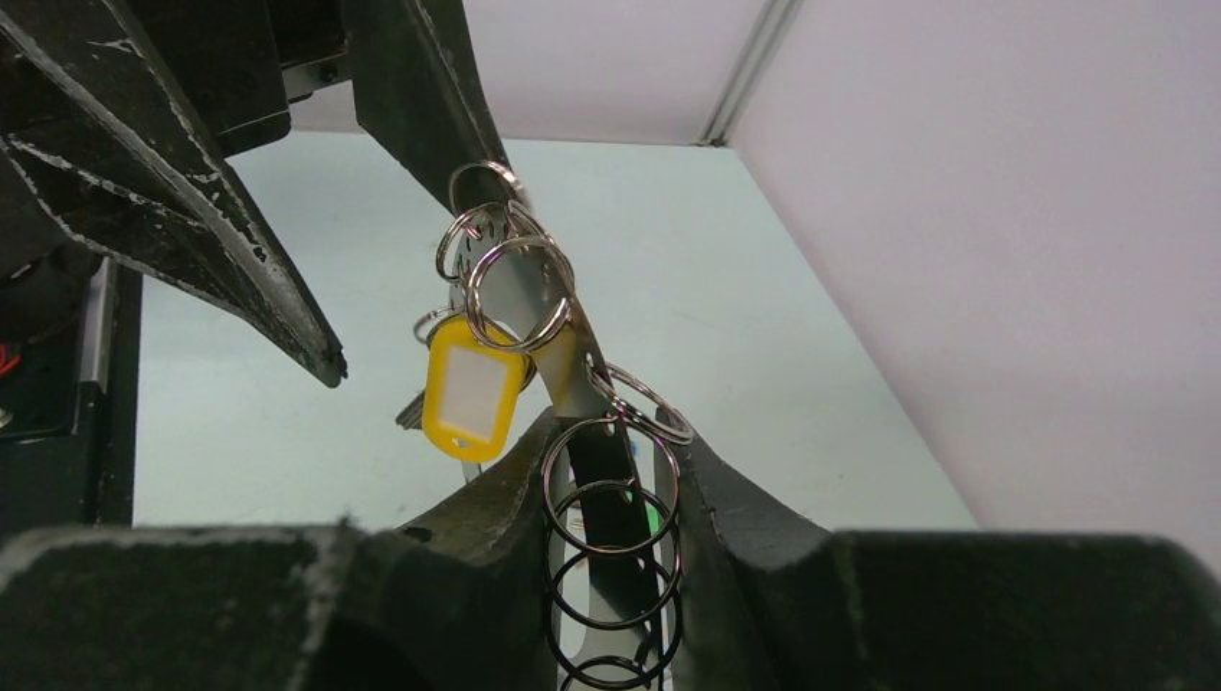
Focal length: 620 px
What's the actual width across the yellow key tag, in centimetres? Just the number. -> 2
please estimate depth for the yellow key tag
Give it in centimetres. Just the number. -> 14
